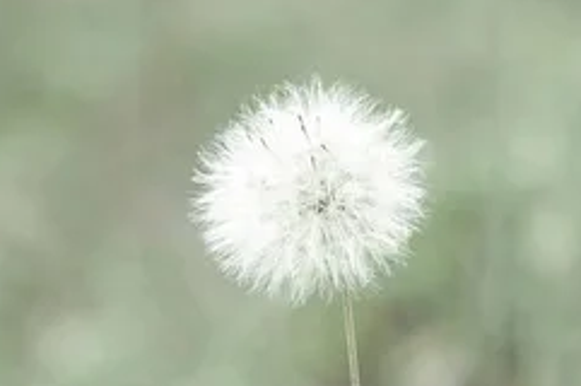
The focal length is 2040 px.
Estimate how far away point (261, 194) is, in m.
0.343
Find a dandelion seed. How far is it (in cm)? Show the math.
Location: (309, 191)
Edges: (203, 237), (423, 145)
Size in pixels = √((423 − 203)² + (237 − 145)²) = 238 px
True size ≈ 4.0 cm
Distance = focal length × true size / size in pixels = 2040 × 4.0 / 238 = 34.3 cm
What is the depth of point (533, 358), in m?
0.444
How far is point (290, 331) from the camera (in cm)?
45.0
